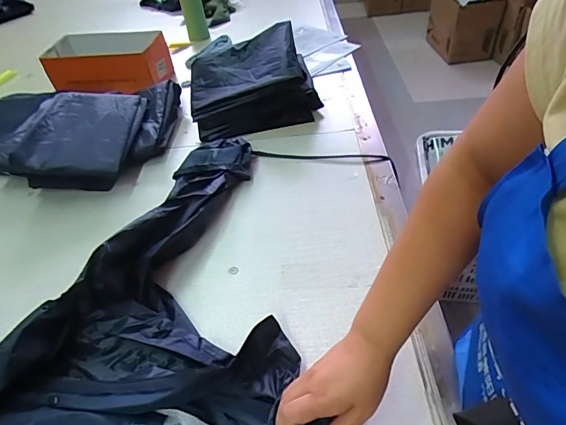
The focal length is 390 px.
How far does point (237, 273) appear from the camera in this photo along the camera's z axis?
614 millimetres

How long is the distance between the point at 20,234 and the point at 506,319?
0.806 meters

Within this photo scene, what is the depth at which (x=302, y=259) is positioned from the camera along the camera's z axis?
62.3 centimetres

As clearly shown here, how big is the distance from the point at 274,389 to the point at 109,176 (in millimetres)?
524

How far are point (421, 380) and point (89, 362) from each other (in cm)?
41.5

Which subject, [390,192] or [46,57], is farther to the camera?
[46,57]

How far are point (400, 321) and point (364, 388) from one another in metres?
0.073

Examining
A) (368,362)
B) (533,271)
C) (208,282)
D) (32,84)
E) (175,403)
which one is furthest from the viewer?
(32,84)

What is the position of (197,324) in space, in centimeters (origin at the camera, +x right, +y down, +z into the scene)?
(-12.1, 15.8, 54.9)

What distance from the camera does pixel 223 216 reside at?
26.75 inches

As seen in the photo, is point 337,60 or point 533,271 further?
point 337,60

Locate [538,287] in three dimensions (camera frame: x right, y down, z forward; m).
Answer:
(0.121, 0.035, 0.184)

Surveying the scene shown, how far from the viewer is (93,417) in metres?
0.433

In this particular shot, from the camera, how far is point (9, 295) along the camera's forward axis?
0.630 metres

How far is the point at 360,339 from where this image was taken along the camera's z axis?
1.319 feet

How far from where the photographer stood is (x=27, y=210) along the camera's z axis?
769 mm

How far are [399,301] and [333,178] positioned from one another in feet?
1.299

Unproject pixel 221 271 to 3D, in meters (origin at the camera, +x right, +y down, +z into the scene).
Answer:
(-0.096, 0.093, 0.616)

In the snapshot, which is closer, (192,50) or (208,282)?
(208,282)

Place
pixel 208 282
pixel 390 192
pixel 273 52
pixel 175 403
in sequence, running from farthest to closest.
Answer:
pixel 273 52
pixel 390 192
pixel 208 282
pixel 175 403

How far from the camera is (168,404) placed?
17.25 inches

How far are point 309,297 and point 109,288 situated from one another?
27.6cm

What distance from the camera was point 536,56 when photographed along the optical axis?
10.43 inches
